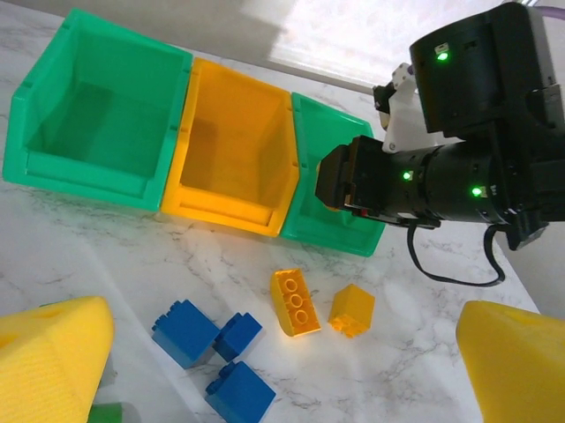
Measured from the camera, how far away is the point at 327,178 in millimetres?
325

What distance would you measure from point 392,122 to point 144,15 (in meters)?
0.397

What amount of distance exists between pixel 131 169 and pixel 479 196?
1.013 ft

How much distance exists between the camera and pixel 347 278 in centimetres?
40.7

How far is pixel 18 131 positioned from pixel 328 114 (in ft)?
1.061

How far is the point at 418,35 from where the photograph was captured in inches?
25.41

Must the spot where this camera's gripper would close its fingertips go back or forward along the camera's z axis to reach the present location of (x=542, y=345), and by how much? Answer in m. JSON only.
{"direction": "back", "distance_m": 0.025}

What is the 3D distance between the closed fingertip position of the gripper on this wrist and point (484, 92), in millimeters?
178

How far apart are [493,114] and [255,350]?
0.260m

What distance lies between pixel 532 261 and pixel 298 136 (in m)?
0.511

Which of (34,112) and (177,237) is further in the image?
(177,237)

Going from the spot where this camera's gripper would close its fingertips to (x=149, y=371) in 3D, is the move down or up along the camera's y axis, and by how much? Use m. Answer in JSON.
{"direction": "down", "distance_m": 0.096}

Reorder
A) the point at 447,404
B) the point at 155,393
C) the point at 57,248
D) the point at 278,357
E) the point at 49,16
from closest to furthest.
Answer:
the point at 155,393, the point at 57,248, the point at 278,357, the point at 447,404, the point at 49,16

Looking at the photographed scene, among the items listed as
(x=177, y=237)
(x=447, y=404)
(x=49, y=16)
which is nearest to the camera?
(x=177, y=237)

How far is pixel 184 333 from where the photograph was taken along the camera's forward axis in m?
0.264

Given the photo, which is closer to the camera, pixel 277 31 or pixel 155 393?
pixel 155 393

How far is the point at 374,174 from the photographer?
11.52 inches

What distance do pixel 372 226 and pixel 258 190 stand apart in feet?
0.457

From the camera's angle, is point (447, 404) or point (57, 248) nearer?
point (57, 248)

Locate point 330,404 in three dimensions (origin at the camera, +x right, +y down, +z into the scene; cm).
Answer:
(4.5, 17.9, 31.6)

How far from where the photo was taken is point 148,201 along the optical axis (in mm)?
307

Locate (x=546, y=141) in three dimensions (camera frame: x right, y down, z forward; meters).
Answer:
(0.140, -0.036, 0.180)

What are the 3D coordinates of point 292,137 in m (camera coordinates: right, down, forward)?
(0.012, -0.080, 0.378)

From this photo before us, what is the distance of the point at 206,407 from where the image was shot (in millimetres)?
270

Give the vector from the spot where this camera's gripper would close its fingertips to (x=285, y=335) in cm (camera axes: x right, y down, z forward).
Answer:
(0.3, 9.2, 23.9)

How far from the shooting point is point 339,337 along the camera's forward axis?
35.8 centimetres

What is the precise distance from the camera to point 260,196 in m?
0.405
